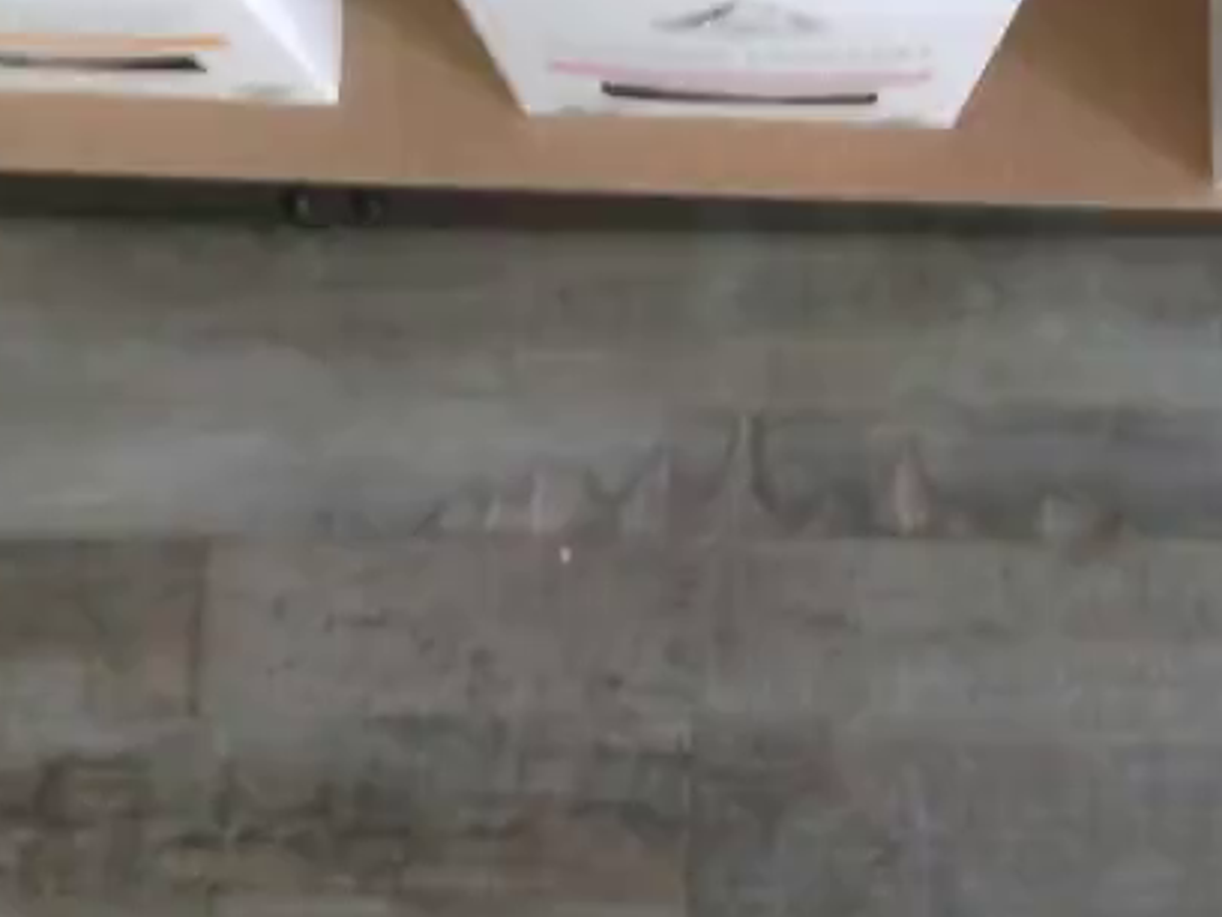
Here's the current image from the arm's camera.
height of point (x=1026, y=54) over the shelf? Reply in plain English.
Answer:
Point (x=1026, y=54) is 0.0 cm above the shelf.
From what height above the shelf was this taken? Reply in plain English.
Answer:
The lens's height over the shelf is 49.3 cm.
